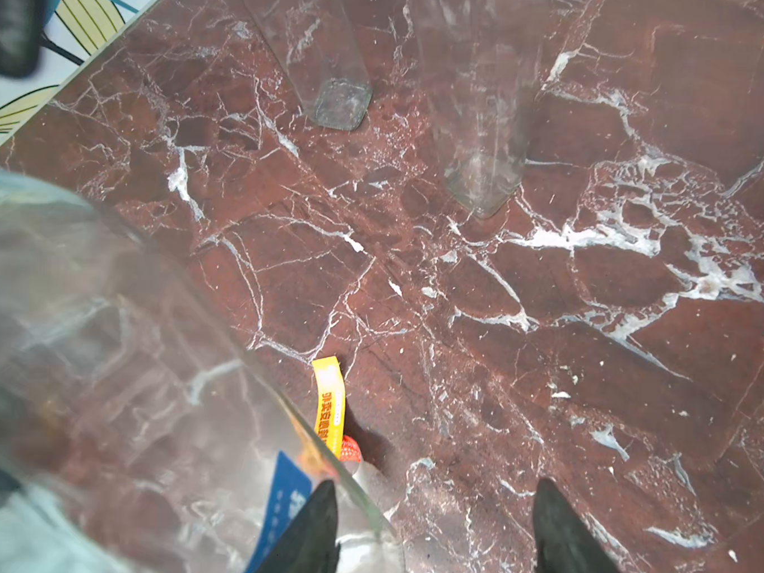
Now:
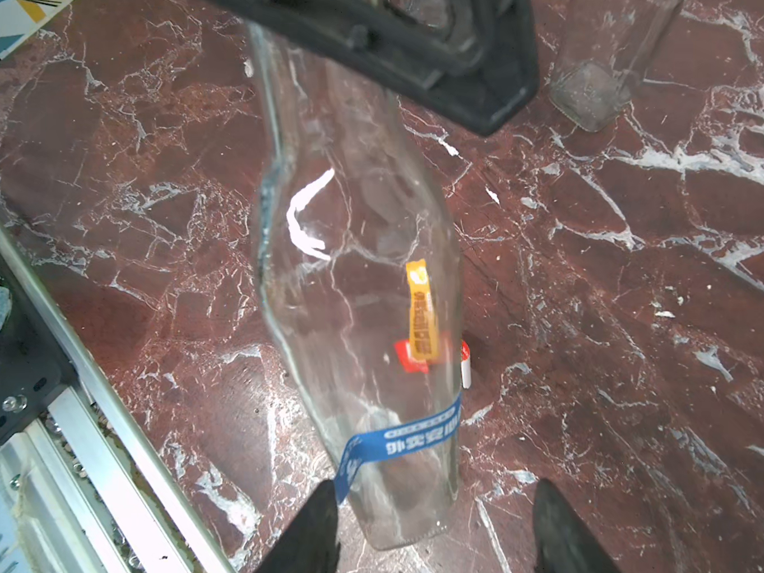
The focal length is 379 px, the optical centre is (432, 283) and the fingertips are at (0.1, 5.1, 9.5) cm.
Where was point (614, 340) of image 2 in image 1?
[513, 426]
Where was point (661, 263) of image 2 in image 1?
[555, 342]
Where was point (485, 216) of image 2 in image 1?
[389, 309]
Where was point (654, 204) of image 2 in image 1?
[546, 283]
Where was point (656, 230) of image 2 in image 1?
[549, 310]
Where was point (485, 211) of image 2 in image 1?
[388, 304]
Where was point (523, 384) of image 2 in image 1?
[428, 480]
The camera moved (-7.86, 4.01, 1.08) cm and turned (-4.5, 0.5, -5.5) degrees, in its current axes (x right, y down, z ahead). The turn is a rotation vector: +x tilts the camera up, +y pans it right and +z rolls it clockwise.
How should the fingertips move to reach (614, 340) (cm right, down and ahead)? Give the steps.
In image 1: (513, 426)
Lens distortion: small
Corrected for the turn = (513, 426) rotated by (4.5, -0.5, 5.5) degrees = (495, 399)
Shift in x = 495 - 614 = -119 px
Pixels from centre = 495 - 432 = 63 px
Depth = (focal length * move right - pixels from centre * move ahead) / shift = (379 * (-7.86) - 63 * 1.08) / (-119) = (-2978.94 - 68.04) / (-119) = -3046.98 / (-119) = 25.6 cm
Right of the camera: about 12.3 cm
Down from the camera: about 3.5 cm
From the fingertips = (right, down, depth) - fingertips = (12.3, 3.5, 25.6) - (0.1, 5.1, 9.5) = (12.2, -1.6, 16.1) cm
Would closing now pinch that exact spot? no
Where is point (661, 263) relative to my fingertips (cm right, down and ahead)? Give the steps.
In image 1: (555, 342)
Lens distortion: small
Corrected for the turn = (555, 342) rotated by (4.5, -0.5, 5.5) degrees = (545, 323)
Shift in x = 545 - 661 = -116 px
Pixels from centre = 545 - 432 = 113 px
Depth = (focal length * move right - pixels from centre * move ahead) / shift = (379 * (-7.86) - 113 * 1.08) / (-116) = (-2978.94 - 122.04) / (-116) = -3100.98 / (-116) = 26.7 cm
Right of the camera = (x - centre x) * depth / focal length = (661 - 432) * 26.7 / 379 = 16.1 cm
Down from the camera = (y - centre y) * depth / focal length = (263 - 283) * 26.7 / 379 = -1.4 cm
From the fingertips = (right, down, depth) - fingertips = (16.1, -1.4, 26.7) - (0.1, 5.1, 9.5) = (16.0, -6.5, 17.2) cm
Would closing now pinch that exact spot? no
